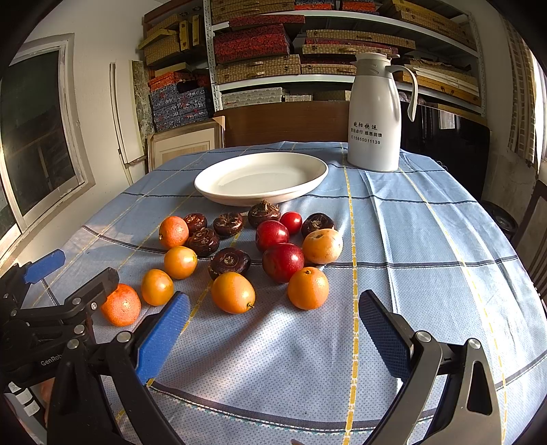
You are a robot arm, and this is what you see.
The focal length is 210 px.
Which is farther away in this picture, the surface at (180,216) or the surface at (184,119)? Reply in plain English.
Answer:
The surface at (184,119), by depth.
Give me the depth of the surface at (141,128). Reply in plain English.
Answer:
It's about 1252 mm away.
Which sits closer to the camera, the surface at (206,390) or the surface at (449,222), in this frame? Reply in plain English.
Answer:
It looks like the surface at (206,390) is nearer.
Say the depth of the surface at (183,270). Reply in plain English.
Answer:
212 mm from the camera.
